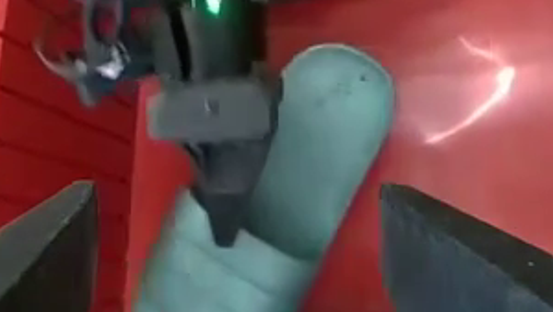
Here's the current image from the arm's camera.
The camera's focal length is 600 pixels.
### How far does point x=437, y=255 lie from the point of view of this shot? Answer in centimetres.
9.0 cm, roughly.

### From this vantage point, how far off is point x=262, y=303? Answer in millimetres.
Looks like 368 mm.

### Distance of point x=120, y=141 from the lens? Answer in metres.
Estimated at 0.487 m.

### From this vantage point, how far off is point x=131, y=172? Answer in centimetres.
Its depth is about 50.5 cm.

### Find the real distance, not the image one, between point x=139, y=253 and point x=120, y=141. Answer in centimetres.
About 9.5 cm.

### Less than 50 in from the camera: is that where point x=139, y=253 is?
Yes.

